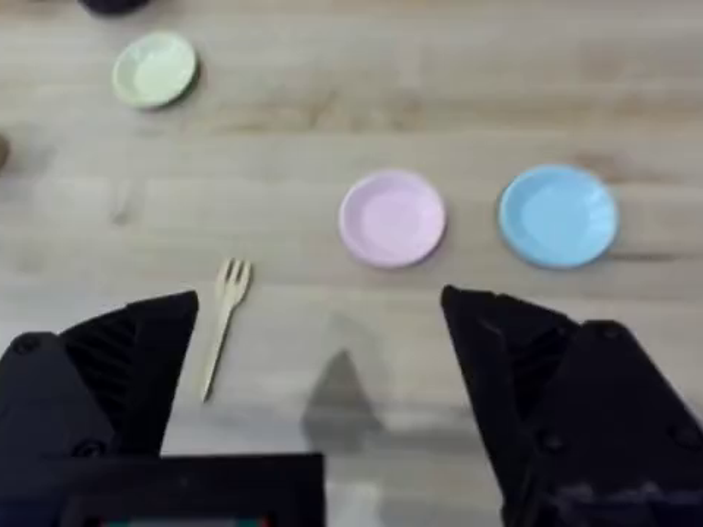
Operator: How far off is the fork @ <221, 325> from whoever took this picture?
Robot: Roughly 0.407 m
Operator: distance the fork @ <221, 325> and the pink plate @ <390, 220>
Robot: Roughly 0.153 m
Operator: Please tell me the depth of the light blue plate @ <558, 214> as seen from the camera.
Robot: Roughly 0.399 m
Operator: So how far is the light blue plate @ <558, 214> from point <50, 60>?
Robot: Roughly 0.487 m
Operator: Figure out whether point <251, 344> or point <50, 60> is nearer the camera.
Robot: Point <251, 344>
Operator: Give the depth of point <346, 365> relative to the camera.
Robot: Roughly 0.389 m
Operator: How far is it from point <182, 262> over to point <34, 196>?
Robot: Roughly 0.162 m
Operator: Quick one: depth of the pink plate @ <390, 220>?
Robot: Roughly 0.412 m
